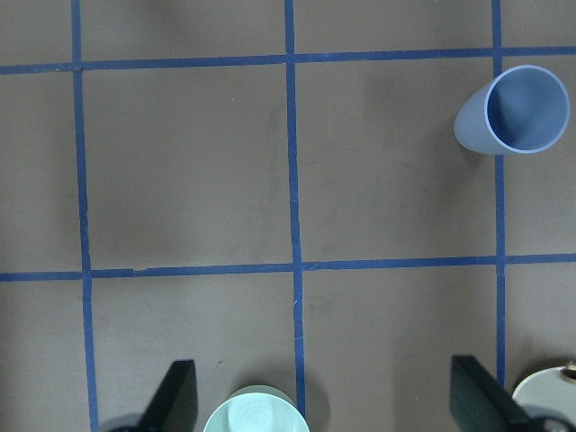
Am I, at my fingertips, closer than 0.2 m to the mint-green bowl located at (256, 412)? True or false?
Answer:
false
